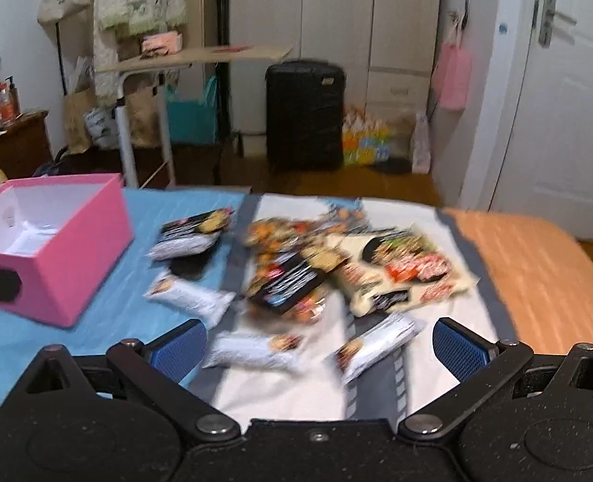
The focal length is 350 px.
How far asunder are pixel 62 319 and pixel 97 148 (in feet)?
5.210

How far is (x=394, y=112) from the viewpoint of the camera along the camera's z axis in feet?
5.631

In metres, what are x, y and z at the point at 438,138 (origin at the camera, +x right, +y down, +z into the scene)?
(0.683, -0.498, 1.556)

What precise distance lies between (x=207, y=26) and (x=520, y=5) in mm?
1491

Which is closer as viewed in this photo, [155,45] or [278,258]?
[278,258]

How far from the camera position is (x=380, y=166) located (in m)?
1.752

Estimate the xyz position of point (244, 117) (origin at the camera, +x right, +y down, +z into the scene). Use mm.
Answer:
(-270, -631, 1724)

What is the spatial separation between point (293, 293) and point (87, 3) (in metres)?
1.808

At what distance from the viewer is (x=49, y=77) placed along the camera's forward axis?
4.516 ft

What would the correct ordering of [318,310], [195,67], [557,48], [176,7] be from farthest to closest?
[195,67], [176,7], [557,48], [318,310]

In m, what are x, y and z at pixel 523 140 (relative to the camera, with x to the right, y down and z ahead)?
(0.855, -0.386, 1.100)

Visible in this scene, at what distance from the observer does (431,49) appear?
4.970 feet

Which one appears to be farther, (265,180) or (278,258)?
(265,180)

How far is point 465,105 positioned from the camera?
1229mm

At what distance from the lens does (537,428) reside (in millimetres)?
46

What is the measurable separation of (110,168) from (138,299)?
1504 mm

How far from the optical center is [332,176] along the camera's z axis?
1686 mm

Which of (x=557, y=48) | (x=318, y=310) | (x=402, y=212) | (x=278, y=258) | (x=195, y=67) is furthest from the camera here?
(x=195, y=67)

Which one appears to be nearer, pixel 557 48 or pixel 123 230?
pixel 123 230

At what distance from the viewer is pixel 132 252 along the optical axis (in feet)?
1.623

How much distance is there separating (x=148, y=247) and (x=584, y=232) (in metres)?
1.724

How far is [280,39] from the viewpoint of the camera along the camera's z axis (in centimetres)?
150.1

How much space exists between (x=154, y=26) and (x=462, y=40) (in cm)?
134.1
